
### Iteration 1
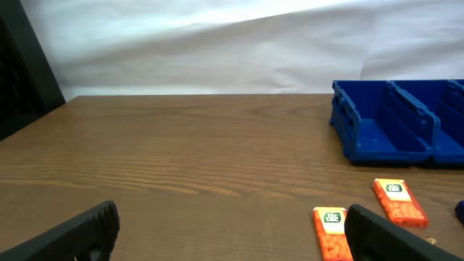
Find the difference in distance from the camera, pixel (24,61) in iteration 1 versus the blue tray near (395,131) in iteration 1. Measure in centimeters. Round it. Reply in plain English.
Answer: by 21 cm

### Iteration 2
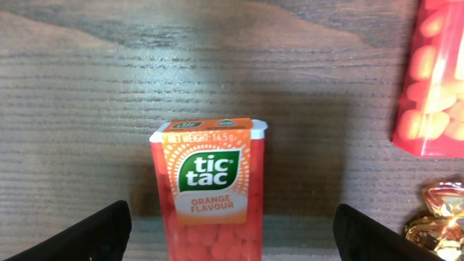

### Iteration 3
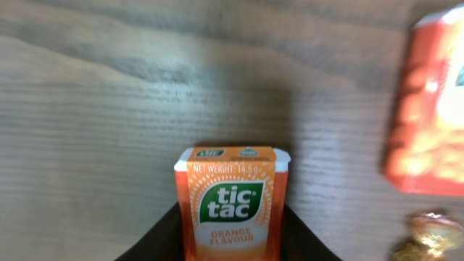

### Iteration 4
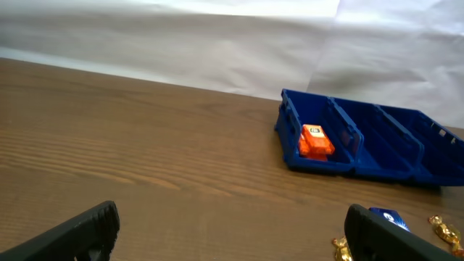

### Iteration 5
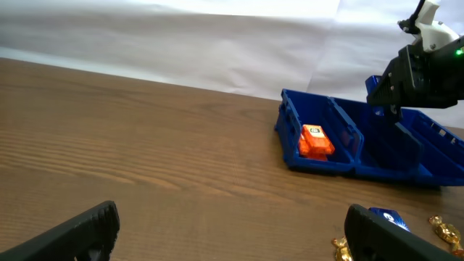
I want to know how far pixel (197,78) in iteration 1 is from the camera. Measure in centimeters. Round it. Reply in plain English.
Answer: Roughly 63 cm.
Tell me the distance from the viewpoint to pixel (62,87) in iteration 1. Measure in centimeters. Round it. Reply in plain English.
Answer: Somewhere near 71 cm.
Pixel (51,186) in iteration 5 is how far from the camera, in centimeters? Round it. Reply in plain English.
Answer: Roughly 29 cm.
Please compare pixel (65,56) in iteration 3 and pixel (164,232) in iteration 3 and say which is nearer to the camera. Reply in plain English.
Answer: Pixel (164,232) in iteration 3 sits closer.
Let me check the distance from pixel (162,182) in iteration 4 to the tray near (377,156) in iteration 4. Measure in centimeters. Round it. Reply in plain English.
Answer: About 39 cm apart.
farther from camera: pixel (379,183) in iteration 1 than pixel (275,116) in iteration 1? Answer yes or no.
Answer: No
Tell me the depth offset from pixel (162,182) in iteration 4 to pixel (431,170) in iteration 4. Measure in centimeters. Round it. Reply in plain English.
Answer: Roughly 11 cm.
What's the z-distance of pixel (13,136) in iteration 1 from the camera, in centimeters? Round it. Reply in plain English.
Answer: 52 cm or so.
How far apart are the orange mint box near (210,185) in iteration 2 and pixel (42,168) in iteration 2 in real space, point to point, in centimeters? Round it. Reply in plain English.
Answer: Approximately 7 cm.
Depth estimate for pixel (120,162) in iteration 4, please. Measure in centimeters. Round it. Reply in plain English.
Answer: Its depth is about 35 cm.
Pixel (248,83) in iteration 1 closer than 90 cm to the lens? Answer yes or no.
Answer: Yes
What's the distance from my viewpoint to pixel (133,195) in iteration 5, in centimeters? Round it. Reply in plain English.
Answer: It's 30 cm away.
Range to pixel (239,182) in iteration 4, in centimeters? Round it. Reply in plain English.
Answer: The depth is 35 cm.
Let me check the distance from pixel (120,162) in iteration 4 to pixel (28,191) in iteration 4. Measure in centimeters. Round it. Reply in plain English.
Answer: About 11 cm, straight-line.
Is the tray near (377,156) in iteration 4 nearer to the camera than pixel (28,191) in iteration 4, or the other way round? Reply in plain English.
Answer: That would be pixel (28,191) in iteration 4.
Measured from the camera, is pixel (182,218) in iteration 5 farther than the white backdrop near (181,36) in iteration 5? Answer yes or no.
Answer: No
